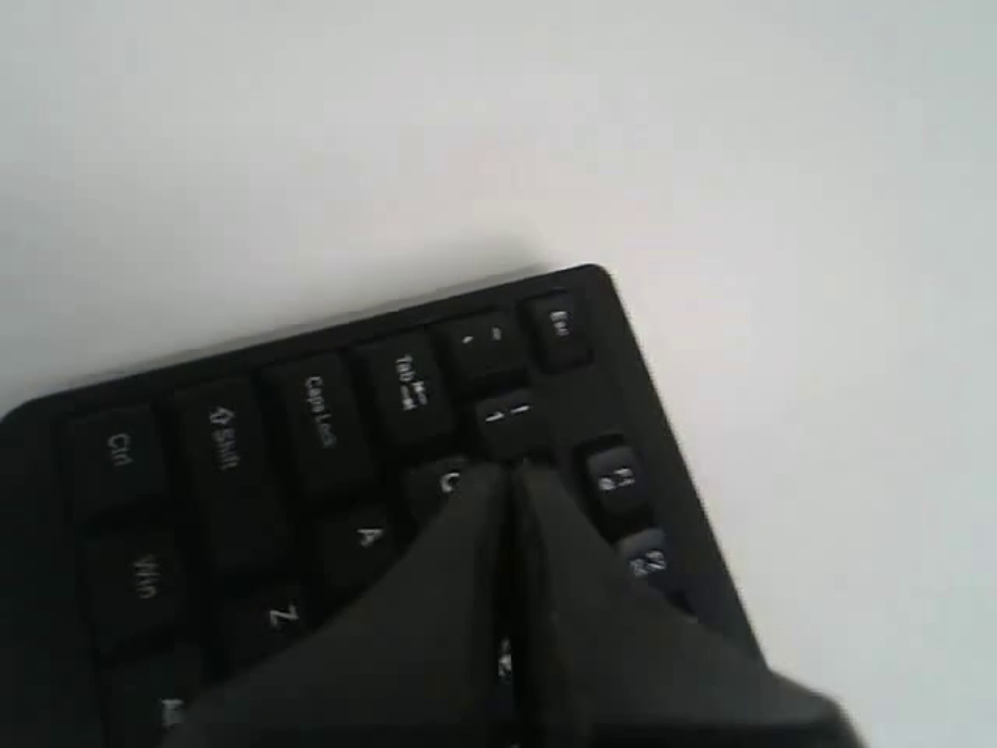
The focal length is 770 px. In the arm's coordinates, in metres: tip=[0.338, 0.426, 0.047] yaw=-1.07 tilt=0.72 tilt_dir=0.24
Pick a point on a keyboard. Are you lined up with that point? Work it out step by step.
Keyboard: pixel (203, 507)
Where the gripper would land if it went straight down: (441, 572)
Gap right in the picture ≈ -0.050 m
Gap up in the picture ≈ 0.010 m
Picture right, in the arm's axes = (cos(yaw), sin(yaw)) = (cos(-1.07), sin(-1.07)) = (0.480, -0.877)
Picture up, in the arm's axes = (-sin(yaw), cos(yaw)) = (0.877, 0.480)
Move = gap right · picture right + gap up · picture up = -0.050 · (0.480, -0.877) + 0.010 · (0.877, 0.480) = (-0.015, 0.049) m
New position = tip + move = (0.338, 0.426) + (-0.015, 0.049) = (0.323, 0.475) m
Length of the move = √((-0.015)² + 0.049²) = 0.051 m
Lined up (within 0.02 m)? 0.051 ≥ 0.02, so no
